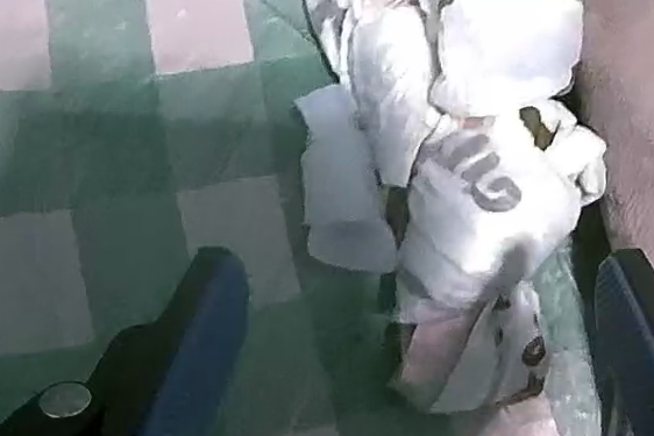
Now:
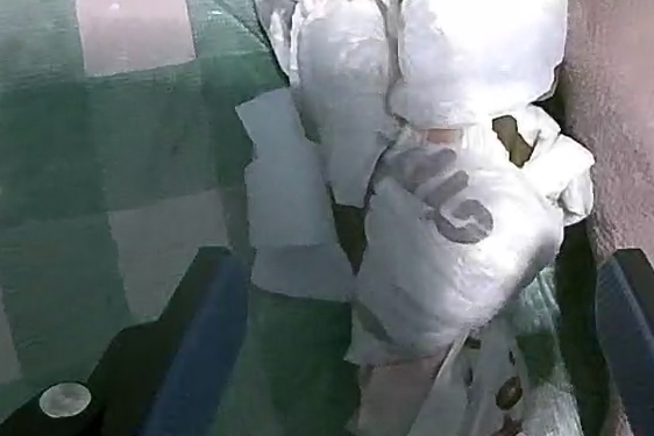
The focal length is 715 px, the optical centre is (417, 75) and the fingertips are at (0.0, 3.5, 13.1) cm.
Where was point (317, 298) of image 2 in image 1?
[363, 268]
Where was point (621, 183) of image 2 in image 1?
[632, 166]
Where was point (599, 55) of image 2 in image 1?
[611, 56]
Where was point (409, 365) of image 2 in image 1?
[447, 323]
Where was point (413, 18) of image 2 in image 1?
[451, 23]
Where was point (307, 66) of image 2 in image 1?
[357, 66]
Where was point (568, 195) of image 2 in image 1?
[584, 178]
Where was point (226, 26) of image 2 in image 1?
[281, 31]
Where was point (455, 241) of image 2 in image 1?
[489, 211]
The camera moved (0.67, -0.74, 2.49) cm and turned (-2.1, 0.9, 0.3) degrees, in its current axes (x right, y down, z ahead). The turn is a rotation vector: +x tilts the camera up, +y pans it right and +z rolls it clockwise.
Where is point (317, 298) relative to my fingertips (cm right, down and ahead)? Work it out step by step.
Same point in image 1: (363, 268)
Lens distortion: small
Corrected for the turn = (363, 268) rotated by (2.1, -0.9, -0.3) degrees = (353, 241)
Disparity in y = 241 - 298 = -57 px
Pixels from centre = 241 - 75 = 166 px
Depth = (focal length × move down - pixels from centre × move ahead) / disparity = (715 × (-0.74) - 166 × 2.49) / (-57) = (-529.1 - 413.34) / (-57) = -942.44 / (-57) = 16.5 cm
Right of the camera ≈ -2.4 cm
Down from the camera ≈ 5.4 cm
From the fingertips = (right, down, depth) - fingertips = (-2.4, 5.4, 16.5) - (0.0, 3.5, 13.1) = (-2.4, 1.9, 3.4) cm
If I closed now, would that point be between the fingertips? no
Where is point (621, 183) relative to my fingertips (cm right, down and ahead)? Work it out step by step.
Same point in image 1: (632, 166)
Lens distortion: small
Corrected for the turn = (632, 166) rotated by (2.1, -0.9, -0.3) degrees = (619, 138)
Disparity in y = 138 - 183 = -45 px
Pixels from centre = 138 - 75 = 63 px
Depth = (focal length × move down - pixels from centre × move ahead) / disparity = (715 × (-0.74) - 63 × 2.49) / (-45) = (-529.1 - 156.87) / (-45) = -685.97 / (-45) = 15.2 cm
Right of the camera ≈ 4.5 cm
Down from the camera ≈ 2.4 cm
From the fingertips = (right, down, depth) - fingertips = (4.5, 2.4, 15.2) - (0.0, 3.5, 13.1) = (4.5, -1.1, 2.1) cm
If I closed now, would that point be between the fingertips? no
